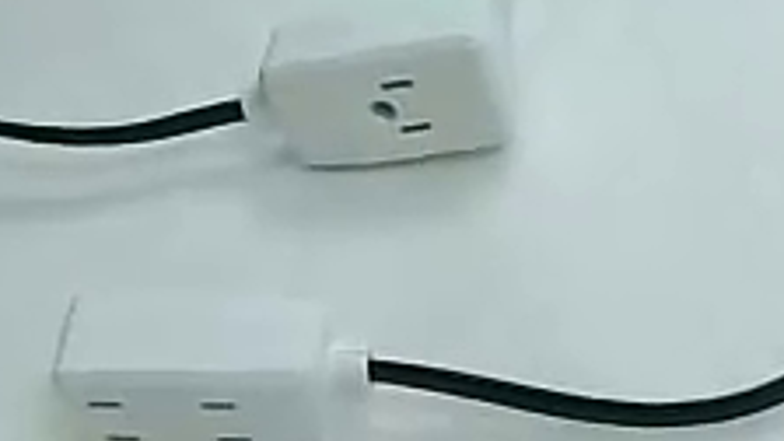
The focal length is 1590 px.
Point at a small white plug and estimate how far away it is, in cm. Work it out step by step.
Position in the image: (162, 376)
Opposite edges: (54, 378), (365, 378)
Span in pixels = 365 - 54 = 311 px
Physical span ≈ 5.5 cm
Distance from the camera = focal length * physical span / span in pixels = 1590 * 5.5 / 311 = 28.1 cm
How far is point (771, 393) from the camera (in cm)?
26.1
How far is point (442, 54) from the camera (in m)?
0.288
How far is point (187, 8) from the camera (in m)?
0.356
